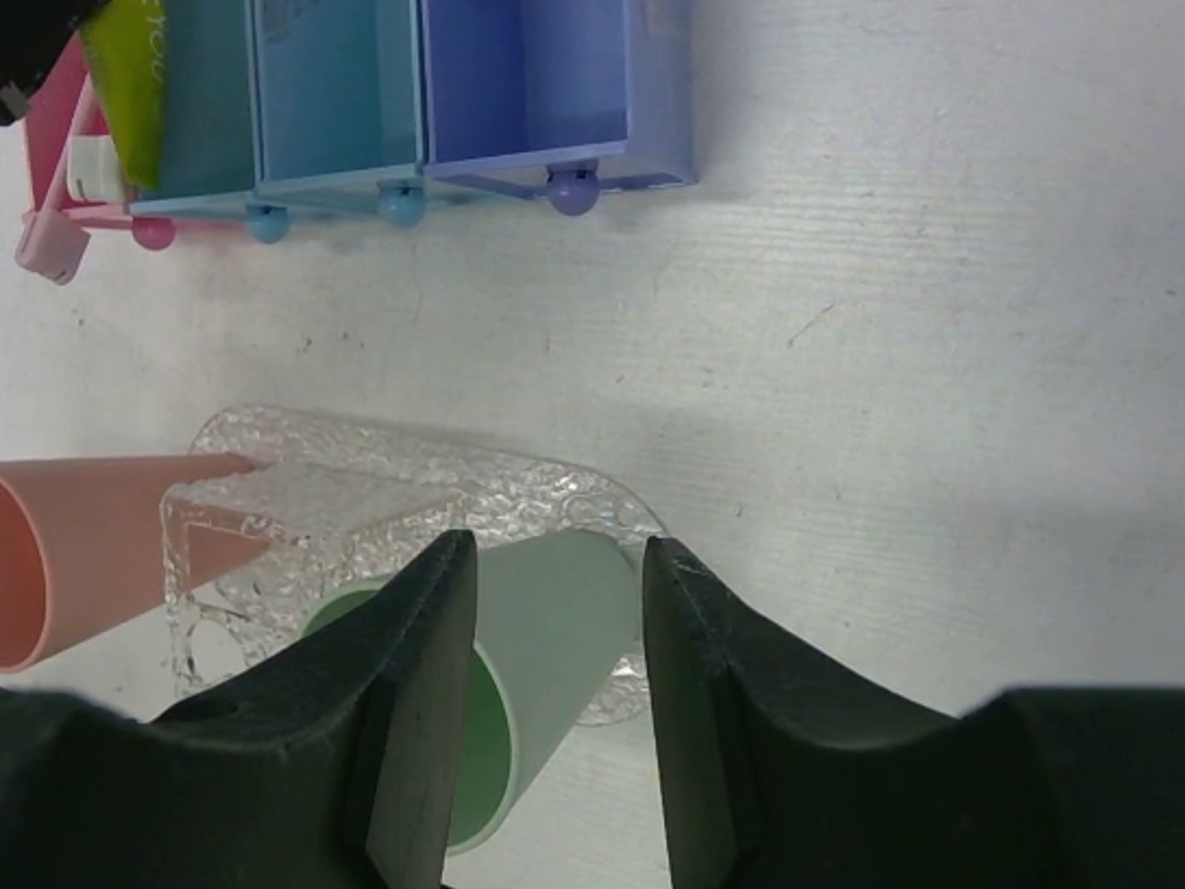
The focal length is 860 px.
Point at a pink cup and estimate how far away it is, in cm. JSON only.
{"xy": [42, 547], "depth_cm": 32.5}
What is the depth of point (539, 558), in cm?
31.0
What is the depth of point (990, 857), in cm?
3.5
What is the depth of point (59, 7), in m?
0.285
